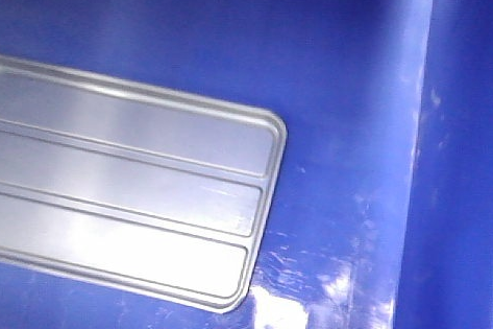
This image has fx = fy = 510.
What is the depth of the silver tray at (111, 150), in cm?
36.5
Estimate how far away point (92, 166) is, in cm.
36.2
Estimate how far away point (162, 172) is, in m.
0.36
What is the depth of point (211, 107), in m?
0.37
